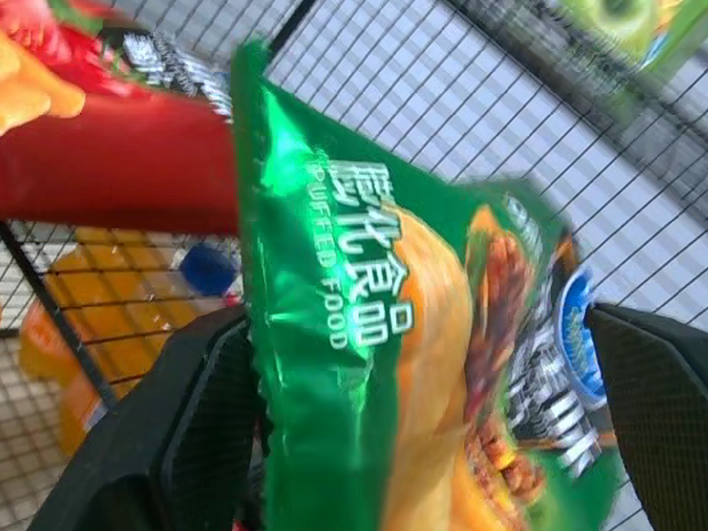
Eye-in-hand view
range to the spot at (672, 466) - 0.071 meters
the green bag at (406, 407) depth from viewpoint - 0.078 meters
